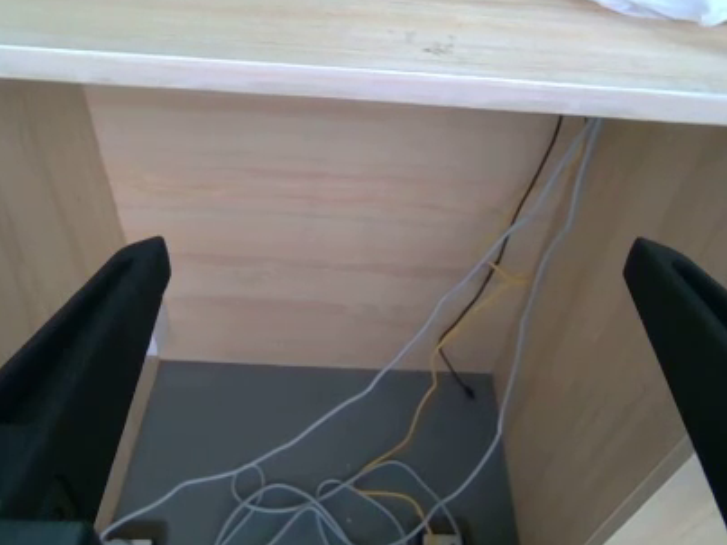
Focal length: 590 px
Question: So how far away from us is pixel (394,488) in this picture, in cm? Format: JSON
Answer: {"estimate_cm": 113.0}

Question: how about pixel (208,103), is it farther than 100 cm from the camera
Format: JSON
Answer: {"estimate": false}

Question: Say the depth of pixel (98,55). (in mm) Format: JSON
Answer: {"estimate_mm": 289}

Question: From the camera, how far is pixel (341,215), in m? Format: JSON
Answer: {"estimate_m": 1.007}

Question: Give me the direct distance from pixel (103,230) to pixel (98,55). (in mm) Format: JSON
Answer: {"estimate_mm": 713}

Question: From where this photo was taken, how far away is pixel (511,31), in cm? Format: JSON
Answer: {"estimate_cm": 34.8}

